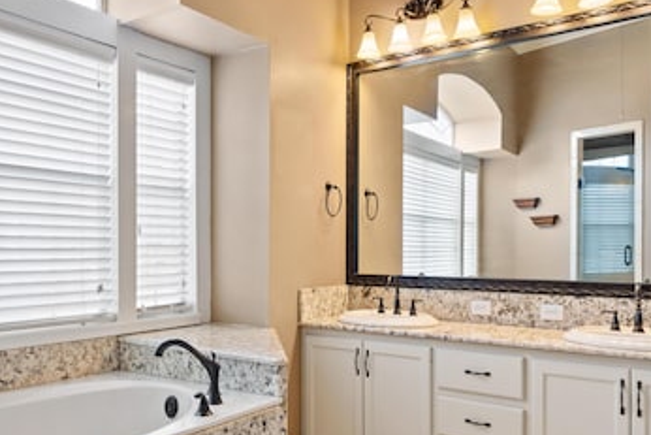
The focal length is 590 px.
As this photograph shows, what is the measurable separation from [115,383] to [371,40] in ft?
7.92

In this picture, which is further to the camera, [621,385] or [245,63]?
[245,63]

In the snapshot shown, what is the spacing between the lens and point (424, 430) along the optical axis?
9.46 ft

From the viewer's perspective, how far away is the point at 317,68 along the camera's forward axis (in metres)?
3.47

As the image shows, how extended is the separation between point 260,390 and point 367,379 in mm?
998

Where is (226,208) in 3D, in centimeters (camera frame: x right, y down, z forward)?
(-55, -5, 317)

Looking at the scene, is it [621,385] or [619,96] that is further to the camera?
[619,96]

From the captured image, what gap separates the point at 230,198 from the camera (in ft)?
10.4

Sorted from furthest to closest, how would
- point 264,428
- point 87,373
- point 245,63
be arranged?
point 245,63, point 87,373, point 264,428

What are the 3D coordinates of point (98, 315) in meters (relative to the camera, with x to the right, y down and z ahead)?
(-1.05, 0.45, 2.62)

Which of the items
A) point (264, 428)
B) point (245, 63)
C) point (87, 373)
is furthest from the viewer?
point (245, 63)

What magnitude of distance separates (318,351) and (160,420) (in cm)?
112

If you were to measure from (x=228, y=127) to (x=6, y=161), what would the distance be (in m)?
1.20

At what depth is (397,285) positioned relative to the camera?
137 inches

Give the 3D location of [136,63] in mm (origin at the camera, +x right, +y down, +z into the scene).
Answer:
(-930, -752, 2815)

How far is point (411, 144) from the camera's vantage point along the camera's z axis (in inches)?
140

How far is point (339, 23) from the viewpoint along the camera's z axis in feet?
12.1

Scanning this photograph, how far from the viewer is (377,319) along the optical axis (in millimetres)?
3206

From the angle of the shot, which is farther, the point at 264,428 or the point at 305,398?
the point at 305,398

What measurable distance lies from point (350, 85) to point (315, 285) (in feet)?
4.18

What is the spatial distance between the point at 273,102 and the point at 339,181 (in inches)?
29.2

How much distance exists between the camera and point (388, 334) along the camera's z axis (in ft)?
9.82

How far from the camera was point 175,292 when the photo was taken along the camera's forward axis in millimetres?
3017
